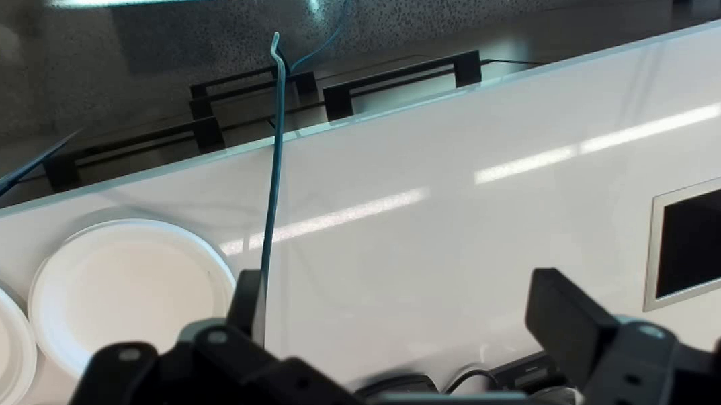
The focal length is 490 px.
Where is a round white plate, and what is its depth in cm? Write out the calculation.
Location: (136, 279)
Opposite edges: (29, 318), (222, 260)
Apparent span = √((222 − 29)² + (318 − 260)²) = 202 px
Real span ≈ 22.3 cm
Depth = focal length × real span ÷ apparent span = 490 × 22.3 ÷ 202 = 54.1 cm
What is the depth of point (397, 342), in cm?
66.0
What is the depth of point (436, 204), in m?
0.596
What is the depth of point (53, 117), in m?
1.421
